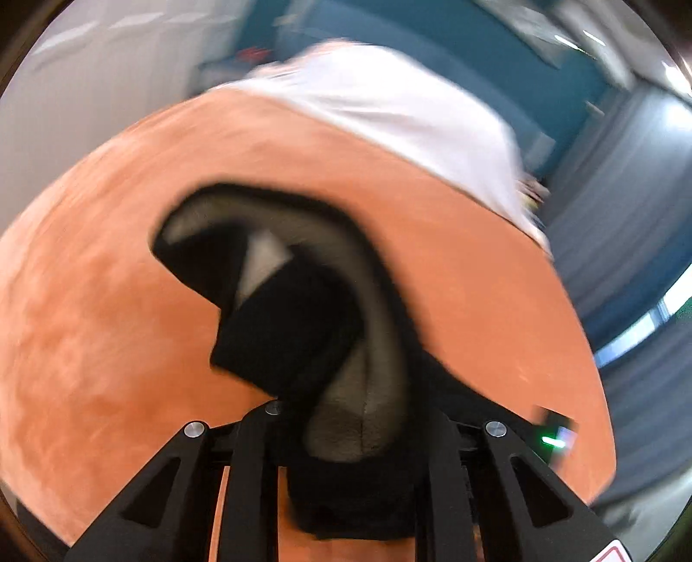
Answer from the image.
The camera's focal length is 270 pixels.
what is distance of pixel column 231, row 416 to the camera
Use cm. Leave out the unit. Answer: 20.4
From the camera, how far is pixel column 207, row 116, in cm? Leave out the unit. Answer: 51.5
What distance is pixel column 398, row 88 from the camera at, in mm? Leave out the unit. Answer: 823
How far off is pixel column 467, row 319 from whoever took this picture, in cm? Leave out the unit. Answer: 44.6
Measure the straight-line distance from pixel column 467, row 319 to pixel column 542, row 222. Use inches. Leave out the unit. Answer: 73.8
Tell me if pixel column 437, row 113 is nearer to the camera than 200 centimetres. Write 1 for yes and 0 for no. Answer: 1
